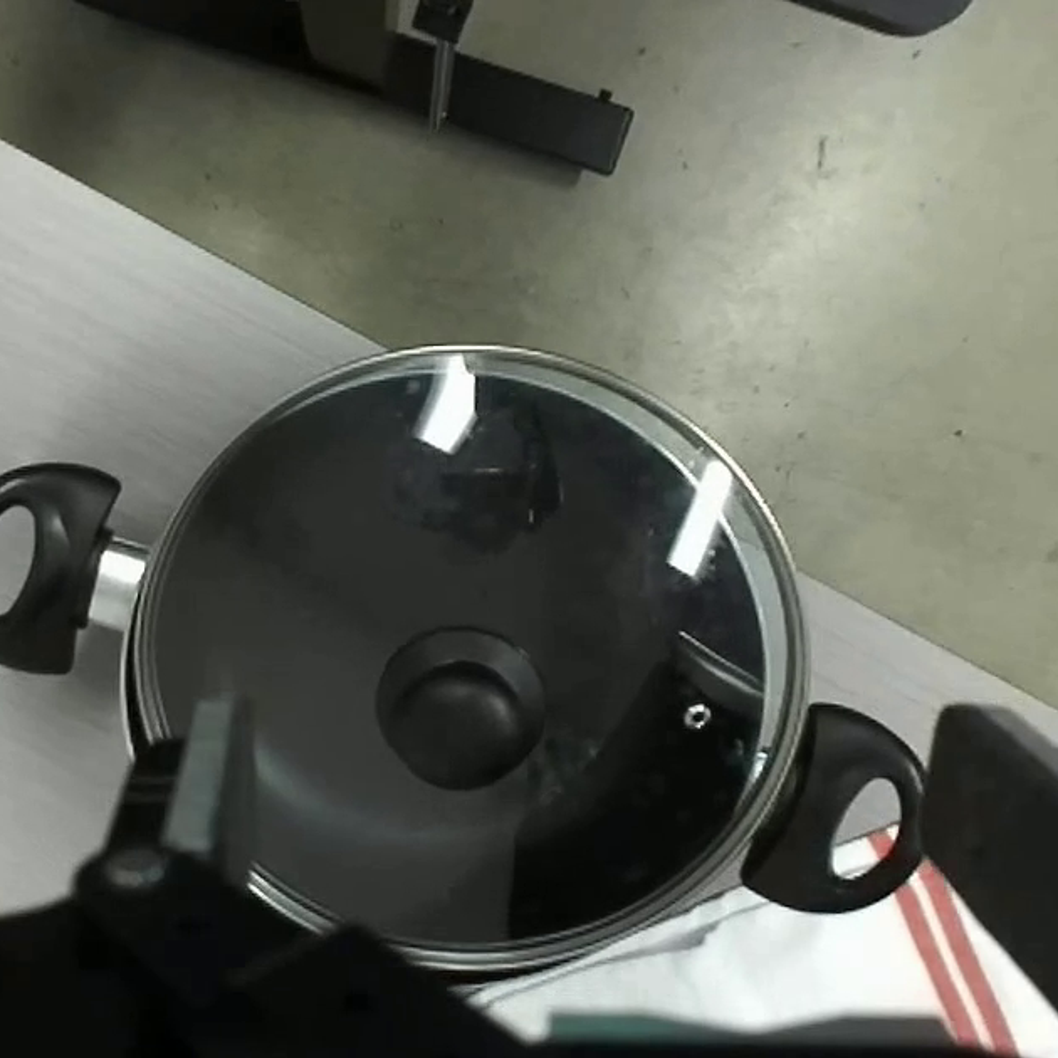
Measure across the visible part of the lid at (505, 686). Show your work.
True size ≈ 24.2 cm
Endpoints: (293, 398), (666, 905)
Size in the image = √((666 - 293)² + (905 - 398)²) = 629 px
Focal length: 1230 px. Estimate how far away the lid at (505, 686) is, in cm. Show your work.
Depth = focal length × true size / size in the image = 1230 × 24.2 / 629 = 47.3 cm
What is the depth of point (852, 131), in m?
1.366
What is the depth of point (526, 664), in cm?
41.5
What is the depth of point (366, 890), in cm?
51.7
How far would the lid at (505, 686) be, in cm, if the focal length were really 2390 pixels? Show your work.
Depth = focal length × true size / size in the image = 2390 × 24.2 / 629 = 92.0 cm
